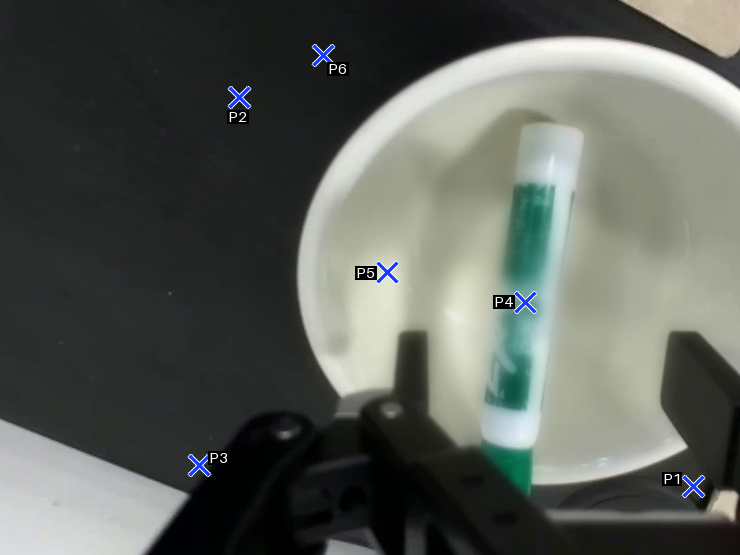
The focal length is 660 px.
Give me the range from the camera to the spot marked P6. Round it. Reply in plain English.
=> Looking through the camera, the spot marked P6 is about 20 centimetres away.
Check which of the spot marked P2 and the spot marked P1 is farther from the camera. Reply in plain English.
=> Comparing the spot marked P1 and the spot marked P2, the more distant object is the spot marked P1.
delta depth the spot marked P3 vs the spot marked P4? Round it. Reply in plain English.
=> The spot marked P3 is more remote from the camera than the spot marked P4 by 11 centimetres.
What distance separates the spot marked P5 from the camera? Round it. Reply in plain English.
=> From where the picture was taken, the spot marked P5 is about 21 centimetres away.
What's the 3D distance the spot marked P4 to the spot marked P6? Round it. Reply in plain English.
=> Straight-line distance, the spot marked P4 to the spot marked P6: 10 centimetres.
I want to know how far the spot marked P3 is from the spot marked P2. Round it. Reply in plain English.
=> Taking depth into account, the spot marked P3 and the spot marked P2 are 17 centimetres apart.
